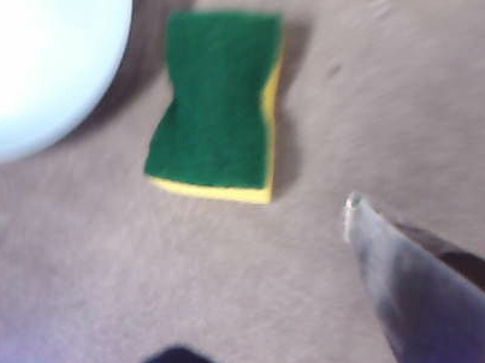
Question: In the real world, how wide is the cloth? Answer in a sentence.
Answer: To grasp the cloth, the gripper must open about 0.058 meters.

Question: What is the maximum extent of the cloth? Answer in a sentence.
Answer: End to end, the cloth spans about 0.104 meters.

